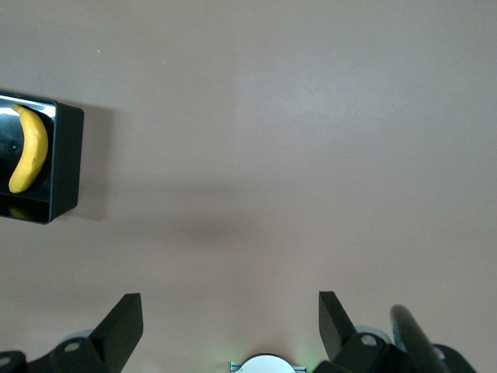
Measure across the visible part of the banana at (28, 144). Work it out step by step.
Real size: about 16.1 cm
Edges: (27, 188), (30, 110)
Size in the image = sqrt((30 - 27)^2 + (188 - 110)^2) = 78 px
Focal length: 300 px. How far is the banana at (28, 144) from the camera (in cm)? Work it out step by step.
Distance = focal length * real size / size in the image = 300 * 16.1 / 78 = 61.9 cm
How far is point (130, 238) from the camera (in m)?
0.680
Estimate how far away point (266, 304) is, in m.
0.689
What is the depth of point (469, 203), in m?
0.624
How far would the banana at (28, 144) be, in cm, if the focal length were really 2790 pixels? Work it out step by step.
Distance = focal length * real size / size in the image = 2790 * 16.1 / 78 = 575.9 cm
